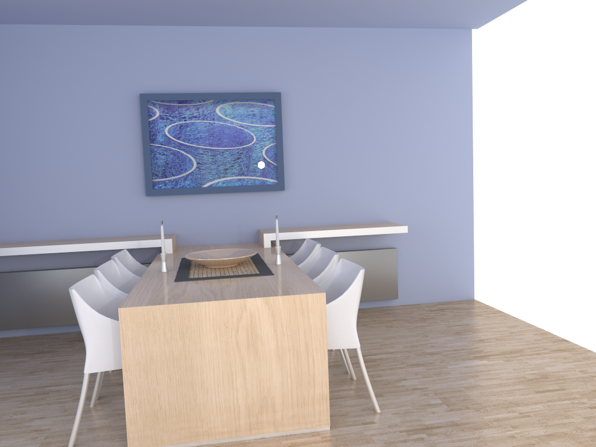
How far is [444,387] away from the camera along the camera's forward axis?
123 inches

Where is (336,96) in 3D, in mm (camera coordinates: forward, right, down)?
(4893, 367, -1200)

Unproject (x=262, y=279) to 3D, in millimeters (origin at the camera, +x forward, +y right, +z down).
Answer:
(3002, -205, 327)

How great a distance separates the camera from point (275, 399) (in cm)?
260

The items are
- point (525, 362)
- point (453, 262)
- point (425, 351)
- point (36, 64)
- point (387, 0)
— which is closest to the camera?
point (525, 362)

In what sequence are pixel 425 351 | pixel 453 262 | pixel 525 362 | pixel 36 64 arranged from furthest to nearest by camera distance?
1. pixel 453 262
2. pixel 36 64
3. pixel 425 351
4. pixel 525 362

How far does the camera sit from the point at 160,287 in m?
2.90

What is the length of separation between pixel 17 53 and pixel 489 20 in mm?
4208

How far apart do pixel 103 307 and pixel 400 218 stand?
3041mm

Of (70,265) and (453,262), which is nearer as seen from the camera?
(70,265)

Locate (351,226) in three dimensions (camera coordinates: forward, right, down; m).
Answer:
(4.81, 0.50, 0.02)

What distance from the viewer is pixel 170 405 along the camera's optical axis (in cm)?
251

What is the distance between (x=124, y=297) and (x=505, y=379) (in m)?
2.41

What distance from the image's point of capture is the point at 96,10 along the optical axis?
162 inches

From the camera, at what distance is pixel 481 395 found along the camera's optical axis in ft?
9.84

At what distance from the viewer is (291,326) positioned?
2.58 meters

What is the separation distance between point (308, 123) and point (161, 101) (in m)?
1.35

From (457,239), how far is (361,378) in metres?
2.38

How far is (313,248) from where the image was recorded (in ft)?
14.0

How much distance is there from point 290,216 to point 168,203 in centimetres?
114

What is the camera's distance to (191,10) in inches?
165

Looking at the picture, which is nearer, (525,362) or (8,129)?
(525,362)

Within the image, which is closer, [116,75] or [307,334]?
[307,334]
